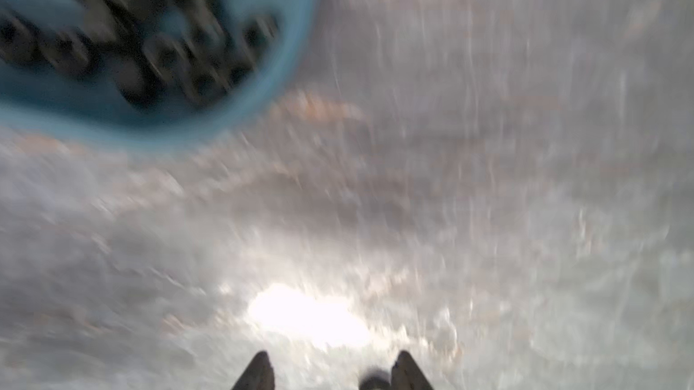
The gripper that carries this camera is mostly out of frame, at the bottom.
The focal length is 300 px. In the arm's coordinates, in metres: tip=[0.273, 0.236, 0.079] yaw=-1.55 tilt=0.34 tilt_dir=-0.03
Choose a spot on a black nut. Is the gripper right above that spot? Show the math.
Black nut: pixel (12, 34)
Where the gripper would land: (327, 286)
Error right in the picture: about -0.146 m
Error up in the picture: about 0.114 m
Picture right, in the arm's axes = (cos(yaw), sin(yaw)) = (cos(-1.55), sin(-1.55)) = (0.021, -1.000)
Picture up, in the arm's axes = (-sin(yaw), cos(yaw)) = (1.000, 0.021)
Move = error right * picture right + error up * picture up = -0.146 * (0.021, -1.000) + 0.114 * (1.000, 0.021) = (0.111, 0.148) m
New position = tip + move = (0.273, 0.236) + (0.111, 0.148) = (0.384, 0.384) m
Length of the move = sqrt(0.111^2 + 0.148^2) = 0.185 m
Lined up (within 0.02 m)? 0.185 >= 0.02, so no
